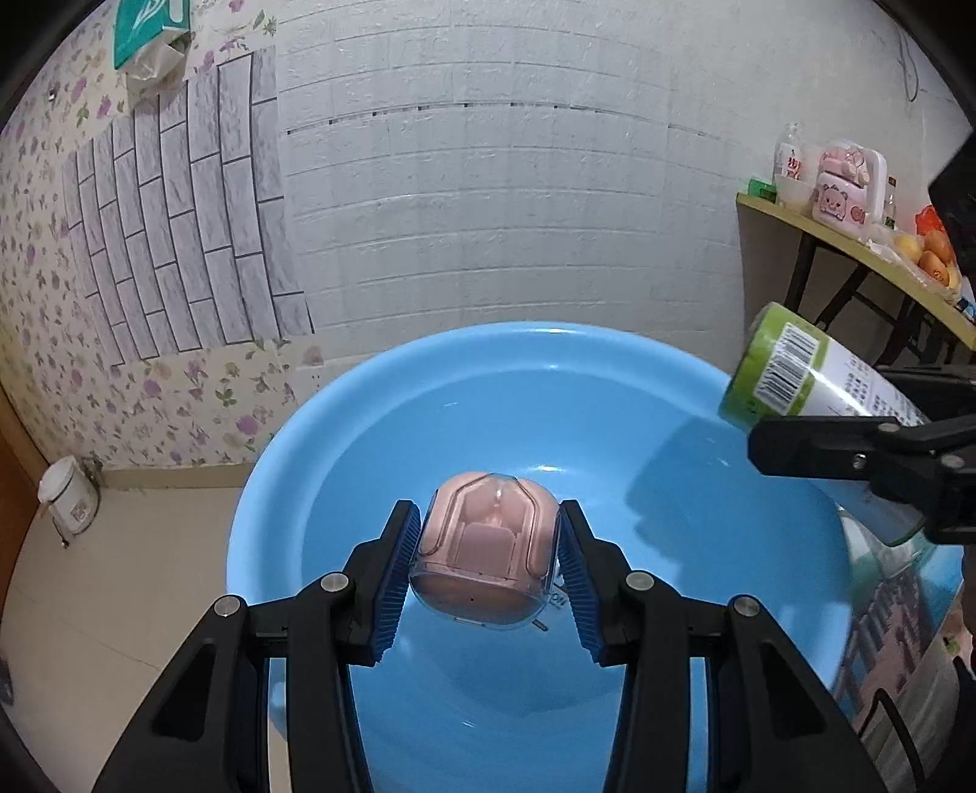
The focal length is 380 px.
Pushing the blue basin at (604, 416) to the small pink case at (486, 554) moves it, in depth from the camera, closer
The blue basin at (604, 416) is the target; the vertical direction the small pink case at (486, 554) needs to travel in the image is up.
